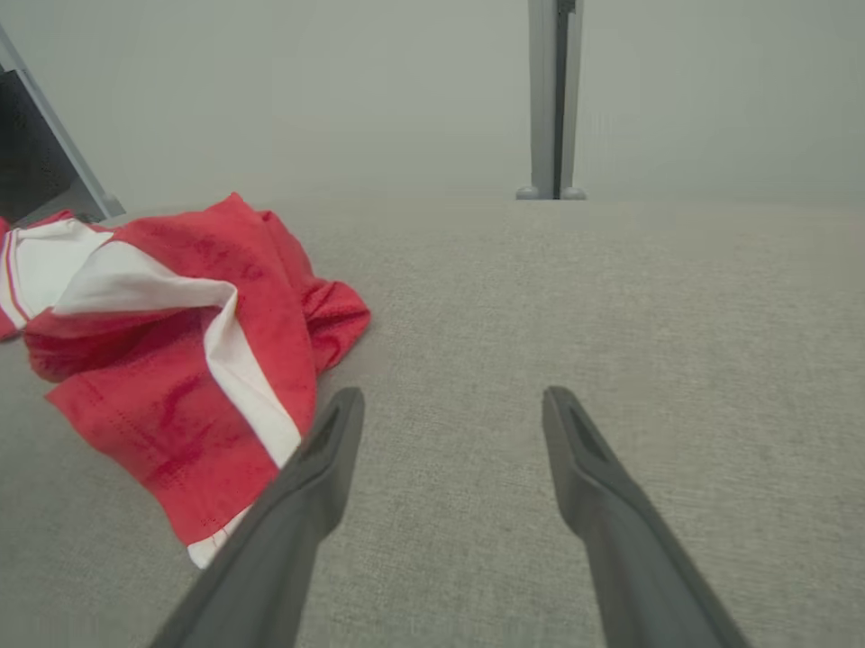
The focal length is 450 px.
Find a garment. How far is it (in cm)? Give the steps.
Location: (195, 329)
Opposite edges: (106, 453), (303, 249)
Apparent size = √((303 - 106)² + (453 - 249)²) = 284 px
Real size ≈ 14.3 cm
Distance from the camera = focal length × real size / apparent size = 450 × 14.3 / 284 = 22.7 cm
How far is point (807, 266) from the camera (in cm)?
28.7
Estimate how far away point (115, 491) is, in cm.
23.3
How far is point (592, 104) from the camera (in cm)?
62.3
